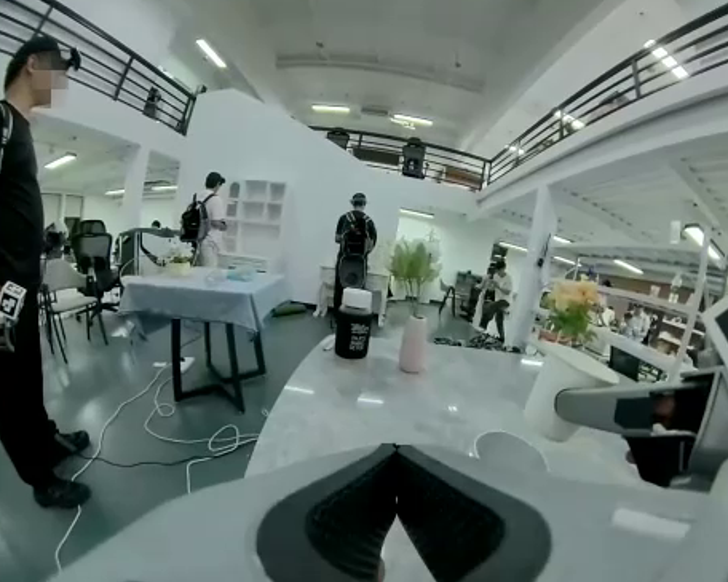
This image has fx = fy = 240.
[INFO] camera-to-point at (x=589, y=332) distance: 0.47 m
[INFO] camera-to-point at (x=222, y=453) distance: 0.96 m
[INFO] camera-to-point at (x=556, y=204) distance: 2.59 m
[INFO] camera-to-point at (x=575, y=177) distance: 2.07 m
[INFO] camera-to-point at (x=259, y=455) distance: 0.24 m
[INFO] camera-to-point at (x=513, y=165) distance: 3.72 m
